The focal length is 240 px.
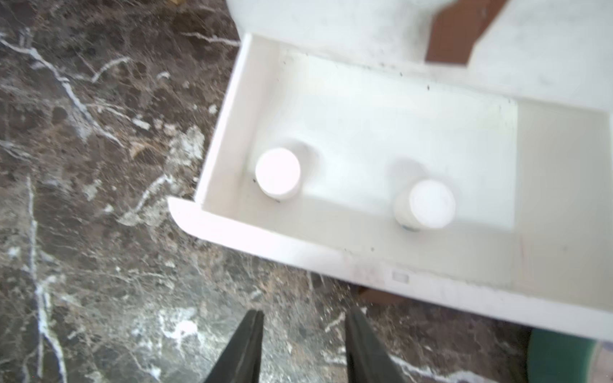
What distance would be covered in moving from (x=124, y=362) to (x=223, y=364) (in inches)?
7.32

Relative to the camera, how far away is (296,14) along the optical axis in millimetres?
135

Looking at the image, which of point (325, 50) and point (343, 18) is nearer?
point (343, 18)

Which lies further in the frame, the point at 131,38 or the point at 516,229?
the point at 131,38

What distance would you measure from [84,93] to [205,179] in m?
0.20

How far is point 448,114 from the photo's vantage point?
0.732 ft

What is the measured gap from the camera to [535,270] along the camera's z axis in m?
0.18

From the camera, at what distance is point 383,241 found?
202 millimetres

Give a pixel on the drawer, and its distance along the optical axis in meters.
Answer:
(369, 264), 0.134 meters

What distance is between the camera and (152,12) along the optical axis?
0.25 m

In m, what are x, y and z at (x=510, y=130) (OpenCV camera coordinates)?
(0.183, -0.051, 0.221)

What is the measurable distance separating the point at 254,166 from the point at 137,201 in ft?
0.36

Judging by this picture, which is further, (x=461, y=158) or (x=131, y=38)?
(x=131, y=38)

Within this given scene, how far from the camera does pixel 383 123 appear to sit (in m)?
0.22

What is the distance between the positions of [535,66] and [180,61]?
277 mm

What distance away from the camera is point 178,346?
191mm

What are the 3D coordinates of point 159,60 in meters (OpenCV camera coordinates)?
(-0.149, -0.123, 0.237)

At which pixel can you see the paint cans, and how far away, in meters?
(278, 172), 0.174 meters

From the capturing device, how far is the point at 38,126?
221 mm
